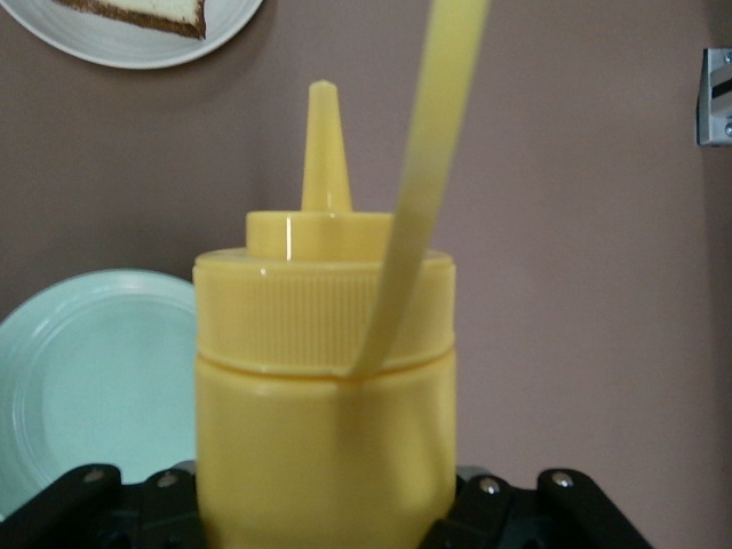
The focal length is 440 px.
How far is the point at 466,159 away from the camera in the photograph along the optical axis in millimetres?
352

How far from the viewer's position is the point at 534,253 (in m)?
0.361

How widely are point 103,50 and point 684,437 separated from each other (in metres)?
0.550

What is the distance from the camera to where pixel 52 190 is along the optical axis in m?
0.311

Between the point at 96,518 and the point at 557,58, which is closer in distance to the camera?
the point at 96,518

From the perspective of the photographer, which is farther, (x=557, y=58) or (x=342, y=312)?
(x=557, y=58)

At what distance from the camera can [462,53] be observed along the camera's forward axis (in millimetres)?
343

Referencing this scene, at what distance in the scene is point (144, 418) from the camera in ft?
1.033

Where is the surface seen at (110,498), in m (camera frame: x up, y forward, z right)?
(-0.052, 0.102, -0.060)

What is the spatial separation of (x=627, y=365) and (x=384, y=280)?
375 millimetres

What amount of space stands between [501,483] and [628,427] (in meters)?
0.335

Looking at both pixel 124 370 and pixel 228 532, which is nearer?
pixel 228 532

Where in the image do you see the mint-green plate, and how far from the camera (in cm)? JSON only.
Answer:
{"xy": [93, 376], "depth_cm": 31.0}

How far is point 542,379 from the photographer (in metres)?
0.363

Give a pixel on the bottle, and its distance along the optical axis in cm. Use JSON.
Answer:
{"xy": [326, 376], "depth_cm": 7.7}

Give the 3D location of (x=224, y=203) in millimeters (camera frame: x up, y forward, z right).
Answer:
(54, 327, -107)

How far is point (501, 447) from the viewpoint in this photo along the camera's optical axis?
0.359 meters

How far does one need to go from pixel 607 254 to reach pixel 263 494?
367mm

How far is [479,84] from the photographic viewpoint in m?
0.353
